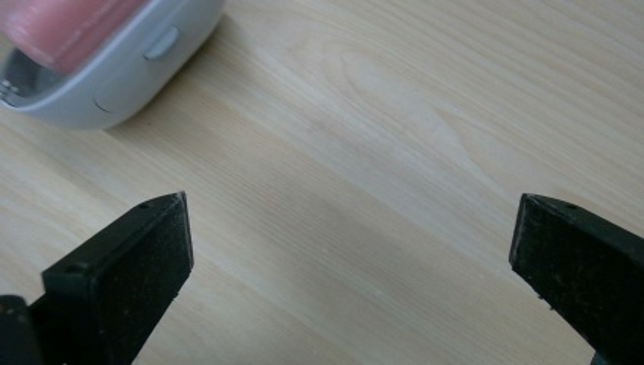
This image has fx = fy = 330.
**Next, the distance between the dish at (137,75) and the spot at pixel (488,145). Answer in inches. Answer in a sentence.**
Measured point to point, the dish at (137,75) and the spot at pixel (488,145) are 7.9 in apart.

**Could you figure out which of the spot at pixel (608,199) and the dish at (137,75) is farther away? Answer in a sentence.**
Of the pair the spot at pixel (608,199) and the dish at (137,75), the one farther out is the spot at pixel (608,199).

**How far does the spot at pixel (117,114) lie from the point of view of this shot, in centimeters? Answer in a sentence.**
In camera coordinates, the spot at pixel (117,114) has a depth of 16.9 cm.

